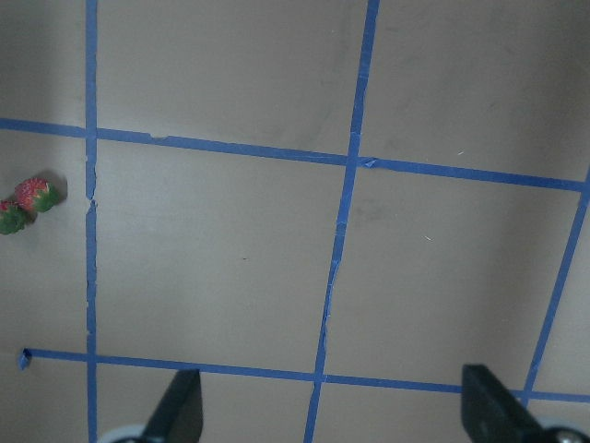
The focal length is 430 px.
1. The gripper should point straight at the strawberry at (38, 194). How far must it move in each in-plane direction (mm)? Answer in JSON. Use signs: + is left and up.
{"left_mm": 244, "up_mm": 60}
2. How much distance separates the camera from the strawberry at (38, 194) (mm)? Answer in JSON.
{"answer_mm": 380}
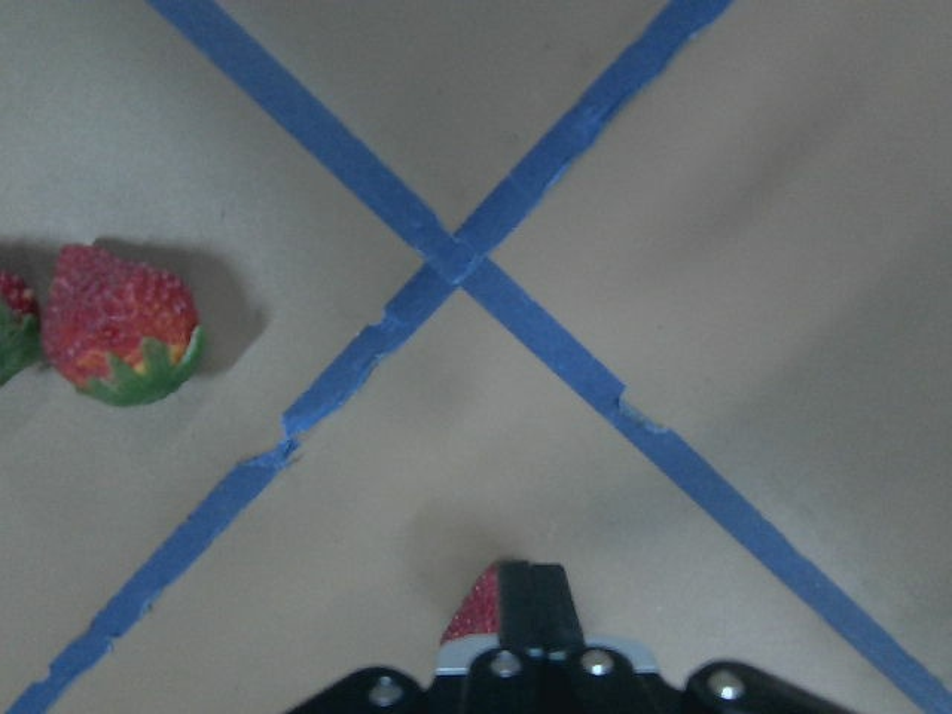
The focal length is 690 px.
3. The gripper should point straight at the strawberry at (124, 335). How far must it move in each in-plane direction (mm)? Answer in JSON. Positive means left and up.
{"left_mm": 85, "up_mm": 64}
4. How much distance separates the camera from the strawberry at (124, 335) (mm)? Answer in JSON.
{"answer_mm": 142}
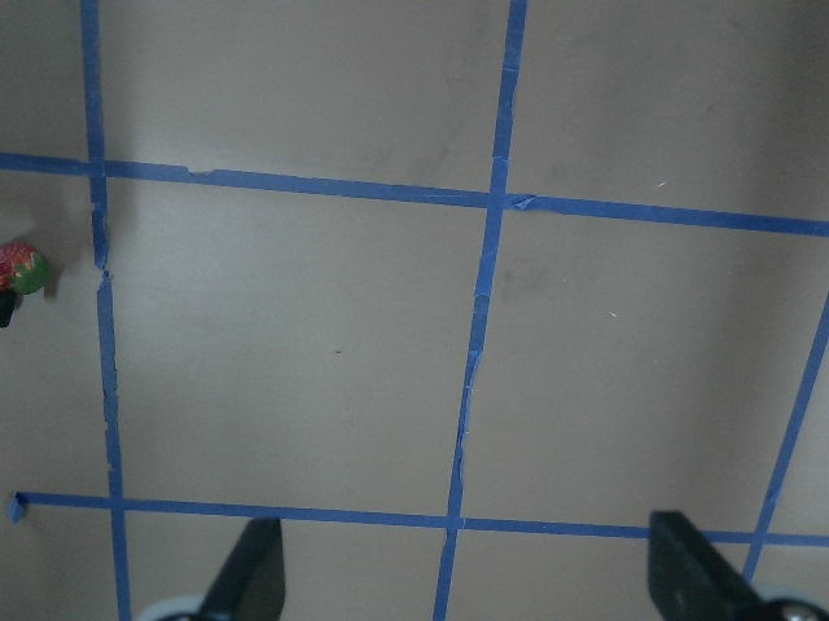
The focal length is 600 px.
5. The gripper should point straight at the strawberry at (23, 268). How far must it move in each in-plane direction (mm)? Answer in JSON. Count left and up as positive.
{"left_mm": 245, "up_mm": 64}
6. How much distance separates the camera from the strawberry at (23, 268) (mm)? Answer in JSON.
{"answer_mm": 352}
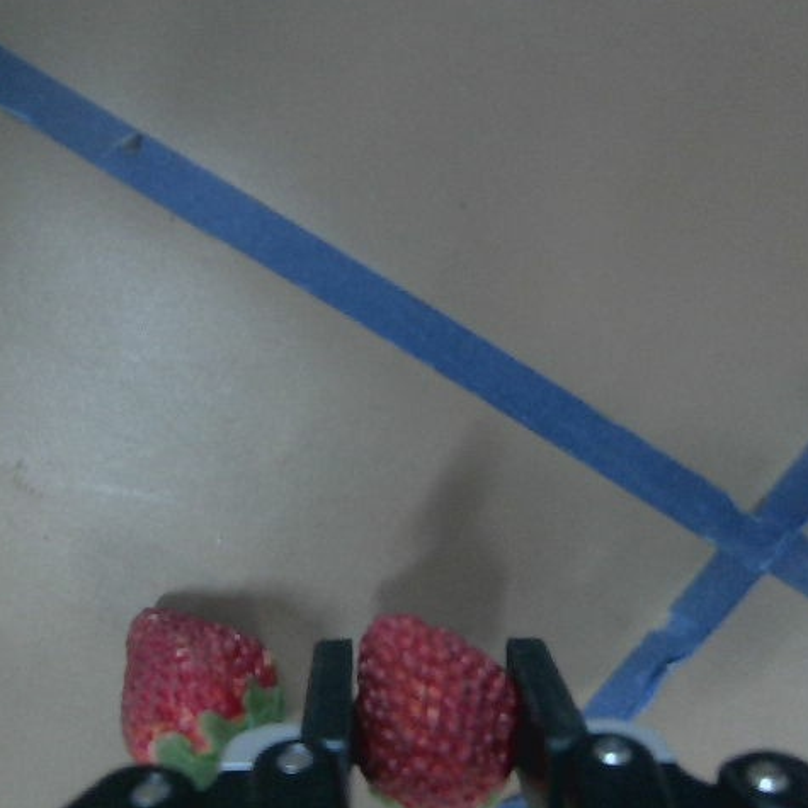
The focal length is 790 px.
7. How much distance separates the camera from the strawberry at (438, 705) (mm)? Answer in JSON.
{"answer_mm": 125}
